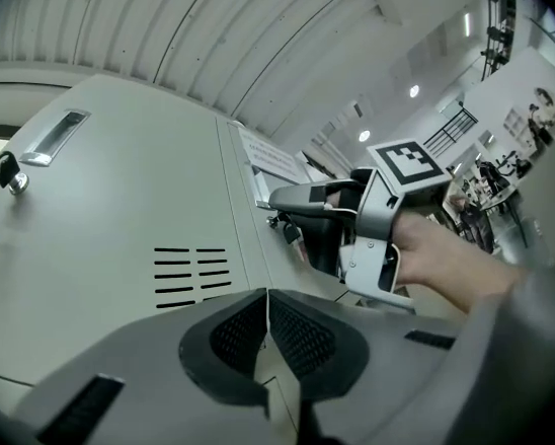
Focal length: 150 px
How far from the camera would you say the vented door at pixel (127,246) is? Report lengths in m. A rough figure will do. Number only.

0.09

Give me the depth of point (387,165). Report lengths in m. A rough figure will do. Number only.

0.12

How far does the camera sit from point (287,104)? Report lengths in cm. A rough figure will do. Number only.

128

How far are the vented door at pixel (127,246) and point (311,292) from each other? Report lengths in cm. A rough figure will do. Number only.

22

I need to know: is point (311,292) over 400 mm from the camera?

No.

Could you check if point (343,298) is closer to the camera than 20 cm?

No.

